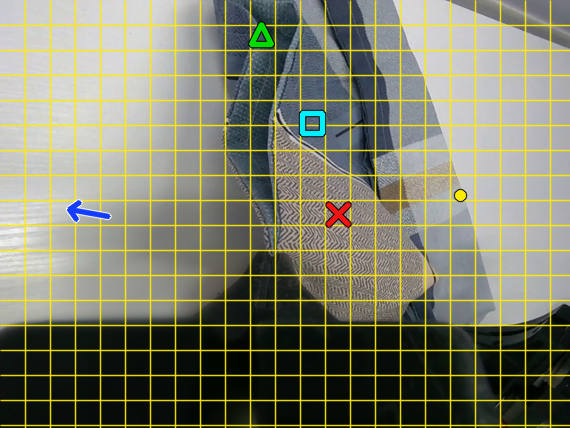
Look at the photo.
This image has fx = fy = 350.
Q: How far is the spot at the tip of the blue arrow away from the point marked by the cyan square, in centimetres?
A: 14.9 cm.
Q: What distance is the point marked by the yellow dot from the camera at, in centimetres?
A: 37.5 cm.
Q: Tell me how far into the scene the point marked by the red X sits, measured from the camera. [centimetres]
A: 18.5 cm.
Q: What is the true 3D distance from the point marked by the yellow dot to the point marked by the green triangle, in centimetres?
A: 28.2 cm.
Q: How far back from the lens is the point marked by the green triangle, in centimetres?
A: 19.7 cm.
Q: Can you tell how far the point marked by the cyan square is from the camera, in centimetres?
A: 20.5 cm.
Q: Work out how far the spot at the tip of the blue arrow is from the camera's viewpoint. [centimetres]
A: 19.9 cm.
